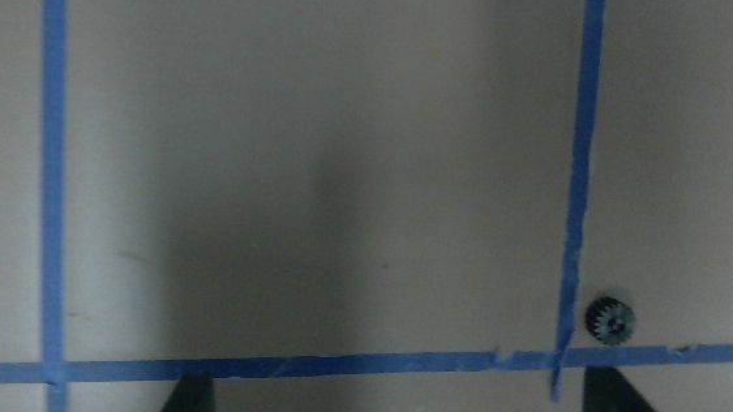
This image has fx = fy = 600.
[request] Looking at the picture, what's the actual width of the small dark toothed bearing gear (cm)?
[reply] 2.6 cm
